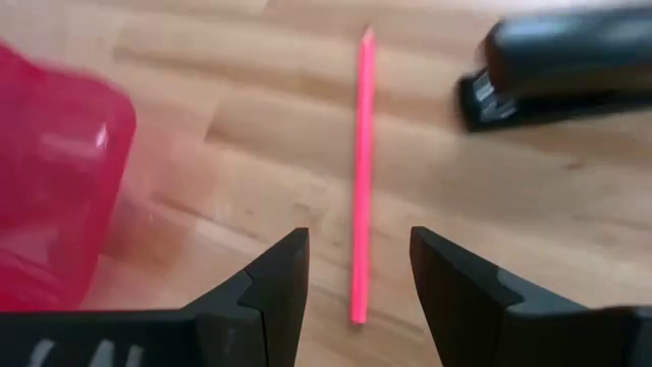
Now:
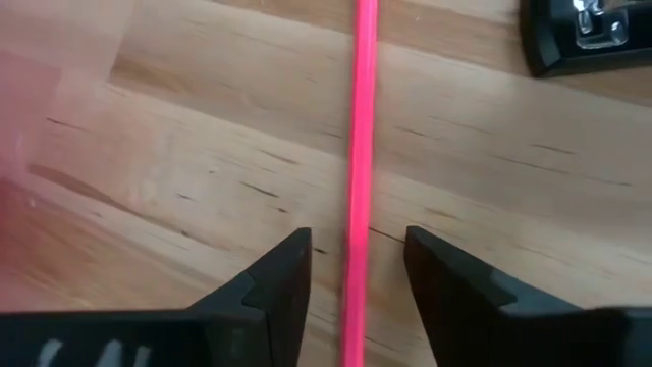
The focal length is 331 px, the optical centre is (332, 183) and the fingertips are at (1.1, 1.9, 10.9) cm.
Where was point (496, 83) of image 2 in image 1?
[445, 136]
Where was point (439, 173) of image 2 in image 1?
[413, 192]
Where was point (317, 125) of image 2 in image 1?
[335, 165]
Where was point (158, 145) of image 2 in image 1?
[234, 180]
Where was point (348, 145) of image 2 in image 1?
[355, 177]
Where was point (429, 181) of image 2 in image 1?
[407, 198]
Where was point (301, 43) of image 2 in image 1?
[324, 115]
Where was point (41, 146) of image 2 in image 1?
[159, 183]
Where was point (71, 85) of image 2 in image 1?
[181, 142]
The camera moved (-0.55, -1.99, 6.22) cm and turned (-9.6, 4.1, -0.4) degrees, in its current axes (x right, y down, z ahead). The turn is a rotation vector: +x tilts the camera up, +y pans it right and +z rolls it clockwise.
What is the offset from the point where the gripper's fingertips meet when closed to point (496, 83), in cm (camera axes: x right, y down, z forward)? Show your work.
In image 1: (445, 136)
Lens distortion: small
Corrected for the turn = (445, 136) rotated by (9.6, -4.1, 0.4) degrees = (423, 80)
Shift in x = 423 - 496 = -73 px
Pixels from centre = 423 - 332 = 91 px
Depth = (focal length · move right - pixels from centre · move ahead) / shift = (331 · (-0.55) - 91 · 6.22) / (-73) = (-182.05 - 566.02) / (-73) = -748.07 / (-73) = 10.2 cm
Right of the camera = (x - centre x) · depth / focal length = (496 - 332) · 10.2 / 331 = 5.1 cm
Down from the camera = (y - centre y) · depth / focal length = (83 - 183) · 10.2 / 331 = -3.1 cm
From the fingertips = (right, down, depth) - fingertips = (5.1, -3.1, 10.2) - (1.1, 1.9, 10.9) = (4.0, -5.0, -0.7) cm
Is that point where the fingertips would close? no
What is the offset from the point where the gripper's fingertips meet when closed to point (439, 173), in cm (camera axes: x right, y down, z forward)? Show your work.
In image 1: (413, 192)
Lens distortion: small
Corrected for the turn = (413, 192) rotated by (9.6, -4.1, 0.4) degrees = (389, 137)
Shift in x = 389 - 439 = -50 px
Pixels from centre = 389 - 332 = 57 px
Depth = (focal length · move right - pixels from centre · move ahead) / shift = (331 · (-0.55) - 57 · 6.22) / (-50) = (-182.05 - 354.54) / (-50) = -536.59 / (-50) = 10.7 cm
Right of the camera = (x - centre x) · depth / focal length = (439 - 332) · 10.7 / 331 = 3.5 cm
Down from the camera = (y - centre y) · depth / focal length = (173 - 183) · 10.7 / 331 = -0.3 cm
From the fingertips = (right, down, depth) - fingertips = (3.5, -0.3, 10.7) - (1.1, 1.9, 10.9) = (2.4, -2.2, -0.2) cm
Is that point where the fingertips would close? no
